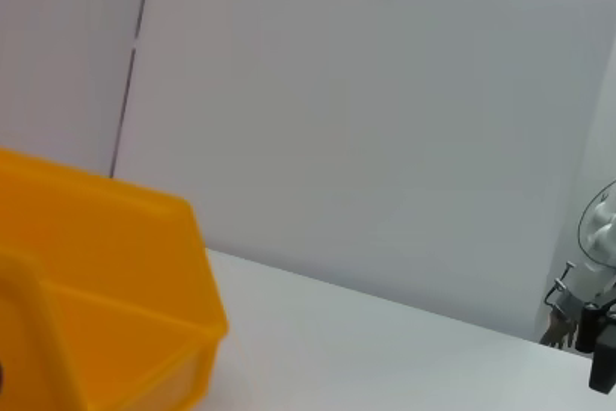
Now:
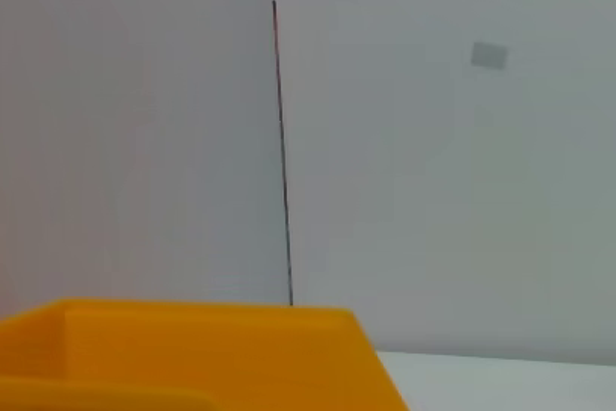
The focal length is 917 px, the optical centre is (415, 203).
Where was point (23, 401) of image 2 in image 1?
out of view
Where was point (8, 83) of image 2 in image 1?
out of view
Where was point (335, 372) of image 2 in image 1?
[159, 260]
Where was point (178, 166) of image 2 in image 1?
[24, 3]
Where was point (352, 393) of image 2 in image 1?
[172, 285]
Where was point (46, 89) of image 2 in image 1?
out of view
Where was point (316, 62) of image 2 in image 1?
out of view
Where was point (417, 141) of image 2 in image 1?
[284, 45]
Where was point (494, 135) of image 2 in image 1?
[362, 60]
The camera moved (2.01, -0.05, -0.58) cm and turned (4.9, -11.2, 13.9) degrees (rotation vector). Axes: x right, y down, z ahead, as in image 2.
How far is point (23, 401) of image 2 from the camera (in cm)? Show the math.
Match in image 1: out of view, so can't triangulate
Depth by eye ≈ 39.0 cm
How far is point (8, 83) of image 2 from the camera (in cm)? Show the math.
Match in image 1: out of view, so can't triangulate
Depth by eye ≈ 54.3 cm
